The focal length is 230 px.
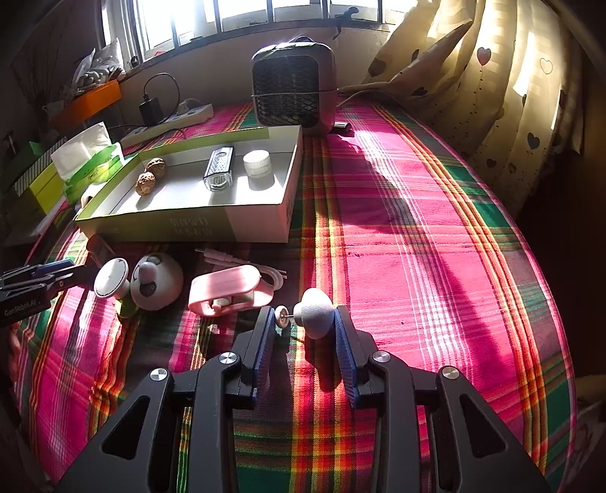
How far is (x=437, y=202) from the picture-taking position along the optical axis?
0.612ft

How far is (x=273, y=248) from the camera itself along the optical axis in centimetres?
16.4

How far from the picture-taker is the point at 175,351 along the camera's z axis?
0.388 ft

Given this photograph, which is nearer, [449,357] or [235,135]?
[449,357]

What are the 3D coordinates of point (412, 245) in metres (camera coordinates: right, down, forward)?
(0.081, -0.006, 0.157)

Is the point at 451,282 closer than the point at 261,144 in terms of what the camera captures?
Yes

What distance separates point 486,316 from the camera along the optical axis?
0.11m

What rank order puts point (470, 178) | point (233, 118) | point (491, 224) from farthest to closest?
1. point (233, 118)
2. point (470, 178)
3. point (491, 224)

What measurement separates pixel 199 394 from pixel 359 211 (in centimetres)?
16.8

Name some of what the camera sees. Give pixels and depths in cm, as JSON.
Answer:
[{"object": "grey heater", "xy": [294, 87], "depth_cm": 23.1}, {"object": "white round case", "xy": [156, 280], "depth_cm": 13.2}, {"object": "pink holder", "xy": [227, 289], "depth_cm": 11.8}]

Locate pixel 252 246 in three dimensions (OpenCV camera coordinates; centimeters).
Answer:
(-3.5, -0.6, 16.6)

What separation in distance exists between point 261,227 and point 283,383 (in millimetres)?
98

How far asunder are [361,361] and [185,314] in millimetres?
114

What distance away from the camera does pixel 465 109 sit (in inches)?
16.90

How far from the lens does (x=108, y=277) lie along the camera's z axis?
118mm

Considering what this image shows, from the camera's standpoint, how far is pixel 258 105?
0.879ft

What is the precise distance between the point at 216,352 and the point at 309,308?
60 mm

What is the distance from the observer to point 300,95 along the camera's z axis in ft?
0.78
